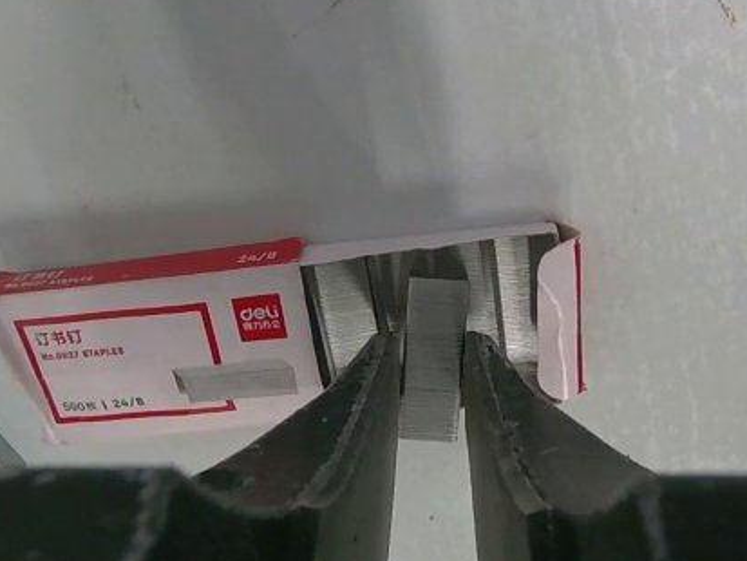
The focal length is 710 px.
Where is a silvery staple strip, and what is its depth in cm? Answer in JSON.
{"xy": [250, 379], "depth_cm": 15.0}
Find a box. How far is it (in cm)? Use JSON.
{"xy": [178, 342], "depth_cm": 14.7}
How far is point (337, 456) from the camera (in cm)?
8.4
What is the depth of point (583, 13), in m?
0.13
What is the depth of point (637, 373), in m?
0.16
